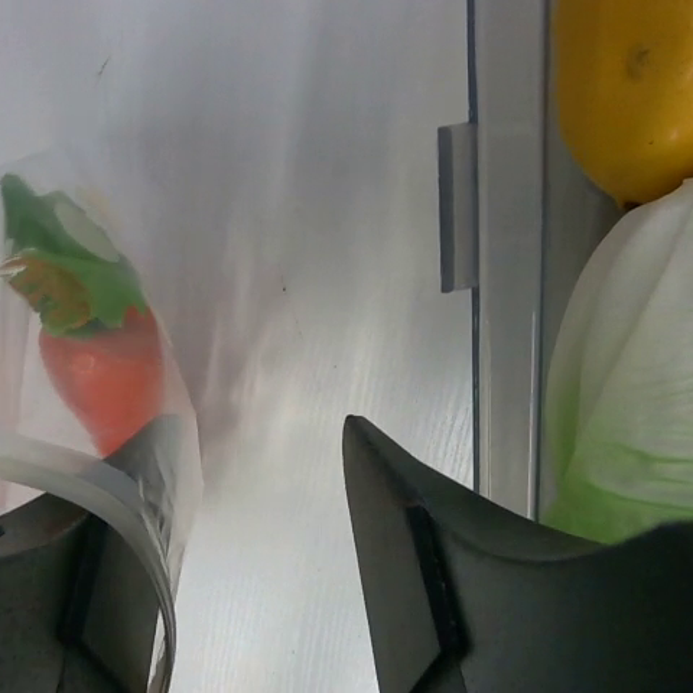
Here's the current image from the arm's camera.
**lateral delta fingertips to the yellow fruit at <650, 87>**
Right 0.088 meters

**How far must you still advance to be level with the yellow fruit at <650, 87>?**
0.044 meters

